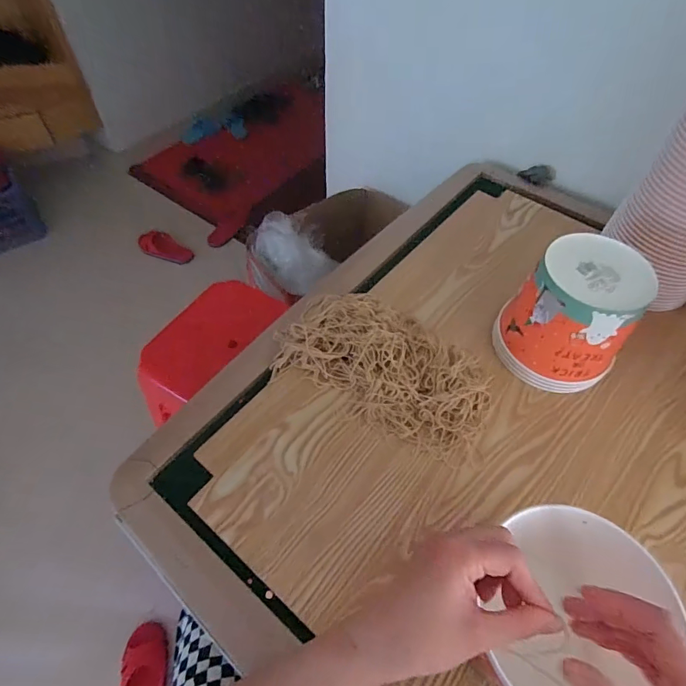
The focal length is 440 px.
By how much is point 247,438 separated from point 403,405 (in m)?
0.205

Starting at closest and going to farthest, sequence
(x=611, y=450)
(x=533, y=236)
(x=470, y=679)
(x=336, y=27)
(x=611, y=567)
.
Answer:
(x=611, y=567) → (x=470, y=679) → (x=611, y=450) → (x=533, y=236) → (x=336, y=27)

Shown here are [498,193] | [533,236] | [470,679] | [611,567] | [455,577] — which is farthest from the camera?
[498,193]

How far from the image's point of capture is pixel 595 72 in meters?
0.780

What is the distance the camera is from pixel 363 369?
1.910ft

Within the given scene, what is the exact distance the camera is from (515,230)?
0.793 metres

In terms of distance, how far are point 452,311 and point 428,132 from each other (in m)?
0.619

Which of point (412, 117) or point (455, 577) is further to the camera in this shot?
point (412, 117)

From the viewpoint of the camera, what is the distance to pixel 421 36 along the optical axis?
37.50 inches

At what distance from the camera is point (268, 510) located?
0.515m

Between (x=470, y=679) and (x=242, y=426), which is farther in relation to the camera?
(x=242, y=426)

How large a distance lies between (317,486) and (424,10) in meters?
0.962

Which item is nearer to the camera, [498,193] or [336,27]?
[498,193]

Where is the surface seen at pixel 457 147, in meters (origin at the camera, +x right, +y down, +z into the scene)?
(0.272, -0.466, 1.053)

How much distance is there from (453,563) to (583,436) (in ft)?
1.273

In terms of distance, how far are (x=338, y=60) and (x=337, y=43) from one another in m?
0.036

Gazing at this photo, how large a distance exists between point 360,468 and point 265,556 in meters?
0.146

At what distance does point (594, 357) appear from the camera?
558mm

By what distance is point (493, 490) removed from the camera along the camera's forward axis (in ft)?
1.750

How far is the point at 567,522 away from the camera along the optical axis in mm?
401

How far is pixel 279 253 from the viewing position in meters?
1.002

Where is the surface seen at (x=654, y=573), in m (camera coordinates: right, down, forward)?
(0.254, 0.189, 0.361)

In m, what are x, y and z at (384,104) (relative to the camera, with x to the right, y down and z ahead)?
(0.101, -0.585, 1.084)
